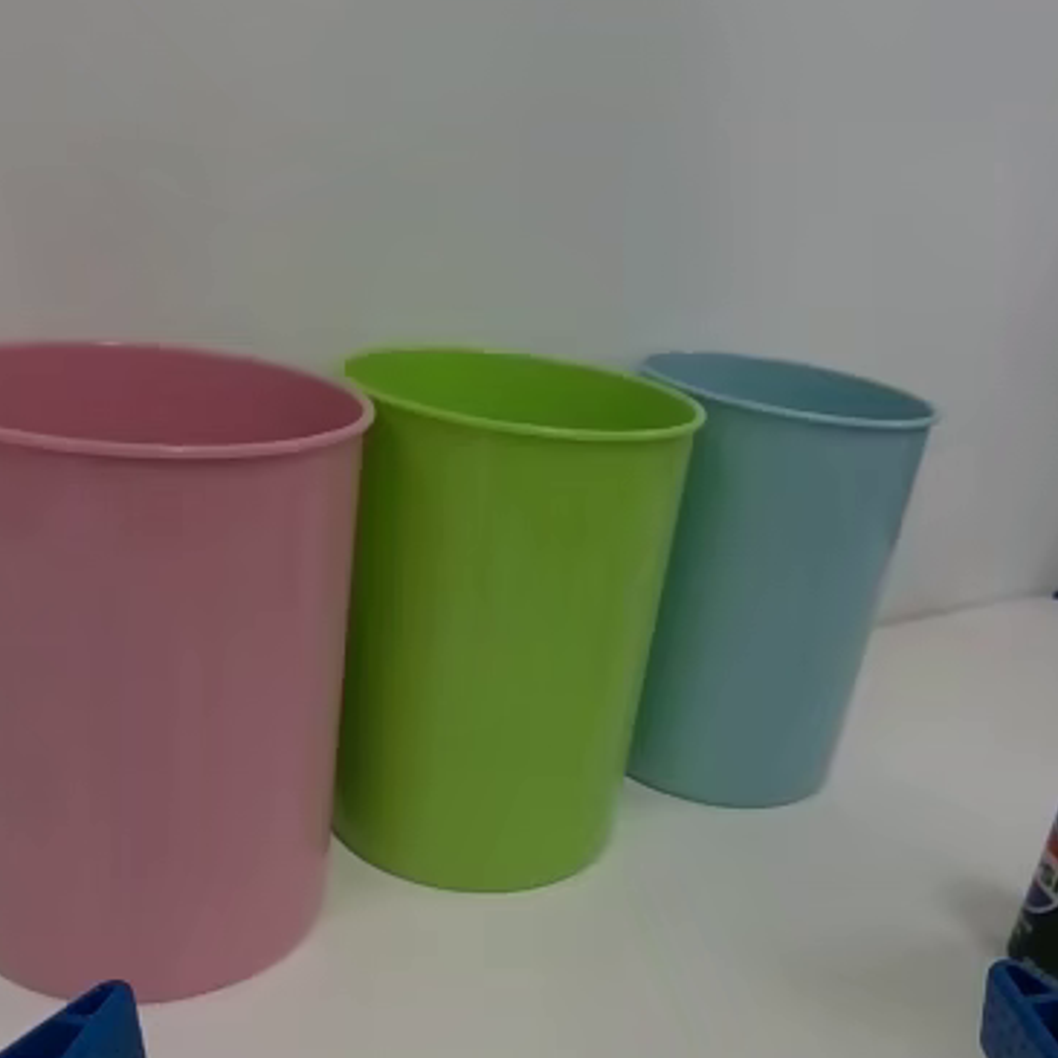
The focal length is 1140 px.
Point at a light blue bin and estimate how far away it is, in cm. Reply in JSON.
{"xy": [792, 514], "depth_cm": 56.8}
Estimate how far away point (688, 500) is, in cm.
57.6
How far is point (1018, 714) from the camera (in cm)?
81.0
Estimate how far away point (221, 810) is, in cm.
41.3
